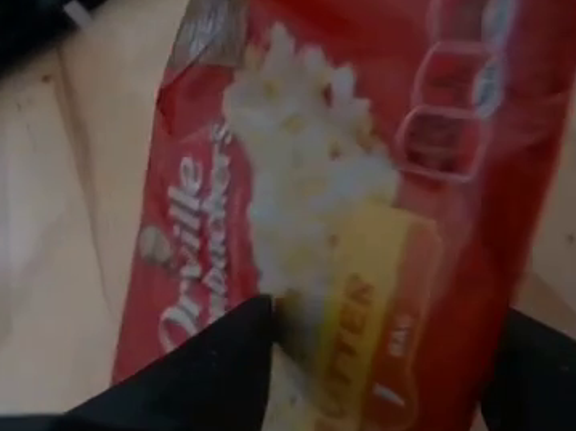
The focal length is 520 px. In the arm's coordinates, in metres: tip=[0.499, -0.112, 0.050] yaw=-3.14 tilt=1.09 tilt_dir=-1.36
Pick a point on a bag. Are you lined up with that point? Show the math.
Bag: at (360, 180)
Where the gripper would land if lowered vertically: (379, 323)
Error right in the image ≈ 0.007 m (measured in the arm's xy plane; from this camera angle, the point appears left of the landing spot)
Error up in the image ≈ 0.011 m
Image right, in the arm's axes = (cos(yaw), sin(yaw)) = (cos(-3.14), sin(-3.14)) = (-1.000, -0.002)
Image up, in the arm's axes = (-sin(yaw), cos(yaw)) = (0.002, -1.000)
Move = error right * image right + error up * image up = 0.007 * (-1.000, -0.002) + 0.011 * (0.002, -1.000) = (-0.007, -0.011) m
Target = tip + move = (0.499, -0.112) + (-0.007, -0.011) = (0.492, -0.123) m
Length of the move = sqrt((-0.007)^2 + (-0.011)^2) = 0.013 m
Lined up (within 0.02 m)? 0.013 < 0.02, so yes
